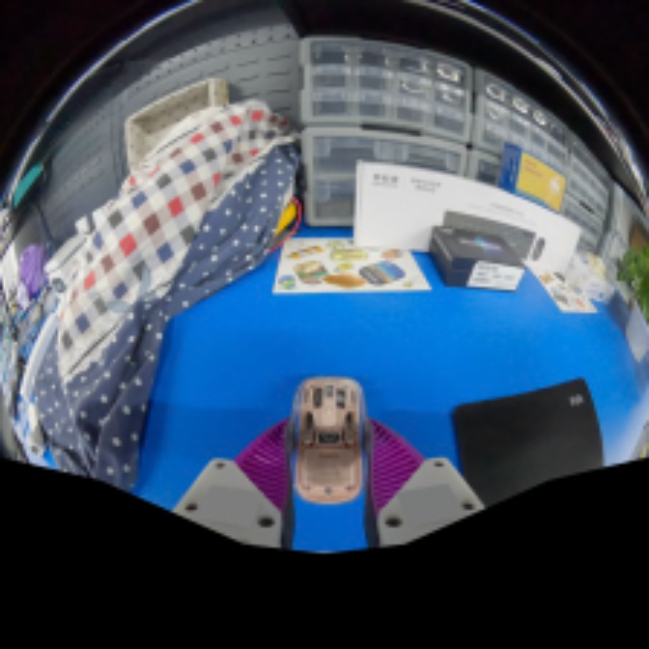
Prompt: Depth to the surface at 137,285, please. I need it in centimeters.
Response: 23.6

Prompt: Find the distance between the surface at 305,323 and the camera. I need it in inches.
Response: 11.4

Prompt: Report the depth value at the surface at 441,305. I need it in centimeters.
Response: 31.0

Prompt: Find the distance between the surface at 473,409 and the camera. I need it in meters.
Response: 0.202

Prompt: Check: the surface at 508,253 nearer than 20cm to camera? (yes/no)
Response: No.

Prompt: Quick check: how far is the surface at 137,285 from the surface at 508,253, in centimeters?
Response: 53.1

